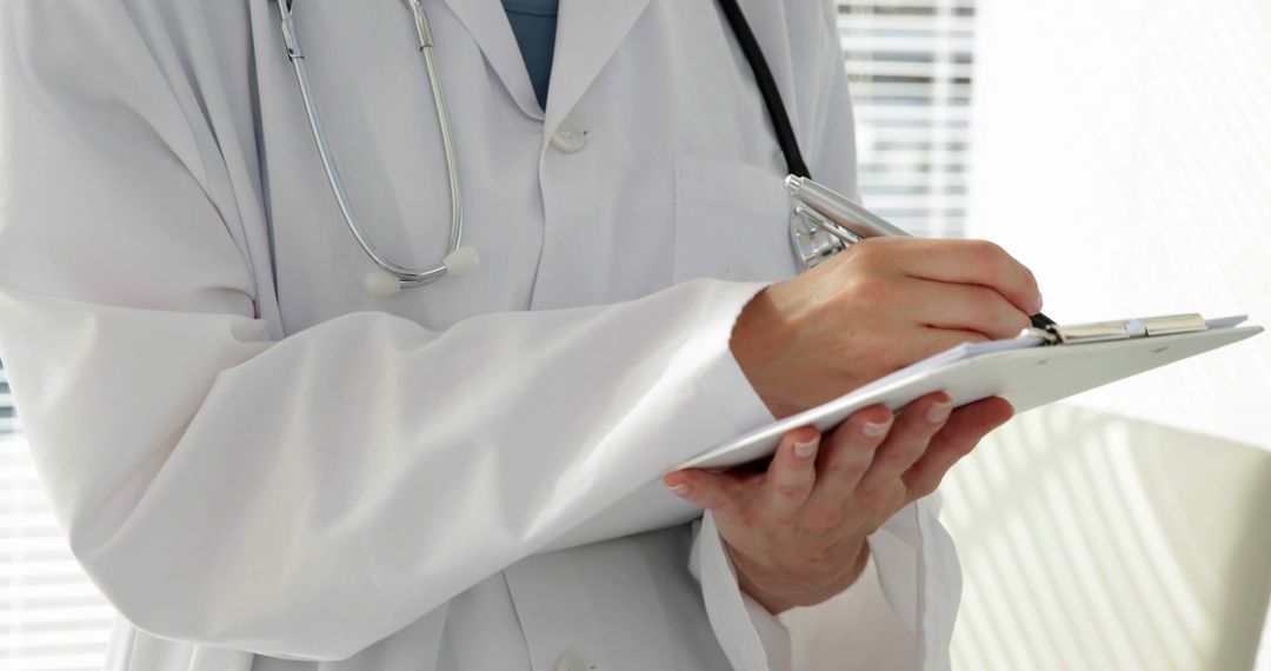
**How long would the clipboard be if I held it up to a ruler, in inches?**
11.3

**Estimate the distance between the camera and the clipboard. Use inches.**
25.5

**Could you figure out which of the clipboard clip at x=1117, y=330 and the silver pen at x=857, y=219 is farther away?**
silver pen

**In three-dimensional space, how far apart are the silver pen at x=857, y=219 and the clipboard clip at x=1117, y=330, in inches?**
7.1

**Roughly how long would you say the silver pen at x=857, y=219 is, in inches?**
5.6

